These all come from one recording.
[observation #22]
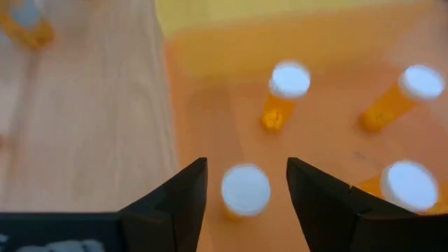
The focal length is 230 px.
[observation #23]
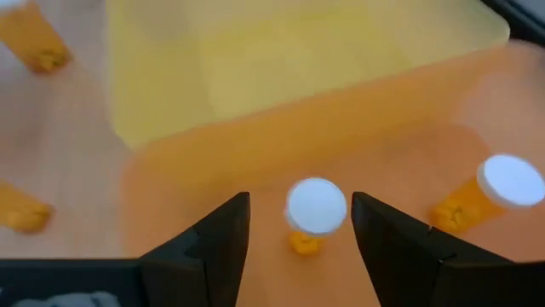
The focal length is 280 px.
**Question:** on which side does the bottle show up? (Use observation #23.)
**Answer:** Left

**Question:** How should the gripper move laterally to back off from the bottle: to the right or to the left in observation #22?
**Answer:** Left

